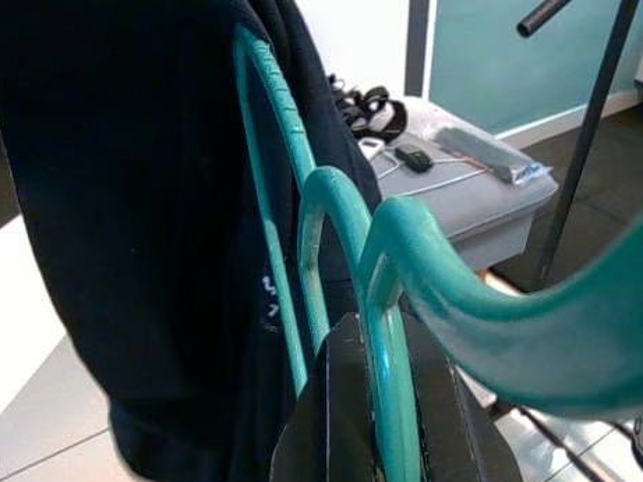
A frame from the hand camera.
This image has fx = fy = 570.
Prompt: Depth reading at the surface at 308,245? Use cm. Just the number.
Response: 12.7

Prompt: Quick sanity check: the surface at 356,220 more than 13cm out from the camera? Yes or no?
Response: No

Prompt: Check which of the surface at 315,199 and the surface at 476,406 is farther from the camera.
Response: surface at 315,199

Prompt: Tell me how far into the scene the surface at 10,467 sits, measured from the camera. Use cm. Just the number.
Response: 102.6

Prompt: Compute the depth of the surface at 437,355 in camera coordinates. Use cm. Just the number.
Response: 8.0

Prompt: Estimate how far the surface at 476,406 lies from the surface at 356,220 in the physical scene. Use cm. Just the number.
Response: 3.1

